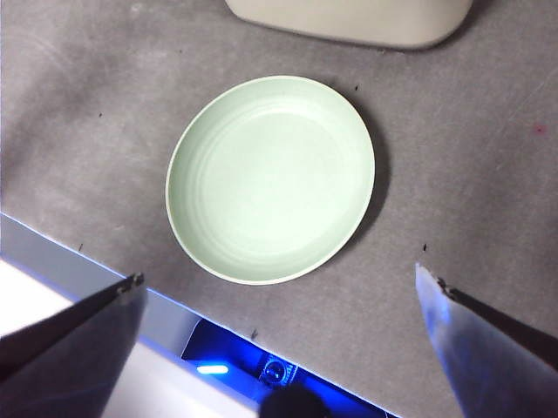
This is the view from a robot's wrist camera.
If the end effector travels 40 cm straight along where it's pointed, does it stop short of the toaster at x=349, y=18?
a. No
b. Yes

a

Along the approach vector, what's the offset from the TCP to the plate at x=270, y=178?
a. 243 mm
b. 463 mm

a

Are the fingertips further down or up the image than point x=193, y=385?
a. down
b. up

b

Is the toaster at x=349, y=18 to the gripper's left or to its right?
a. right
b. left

a

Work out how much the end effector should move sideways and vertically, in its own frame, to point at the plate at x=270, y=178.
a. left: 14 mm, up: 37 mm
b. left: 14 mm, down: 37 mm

b

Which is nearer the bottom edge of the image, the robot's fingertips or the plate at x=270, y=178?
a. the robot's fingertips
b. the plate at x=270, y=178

a

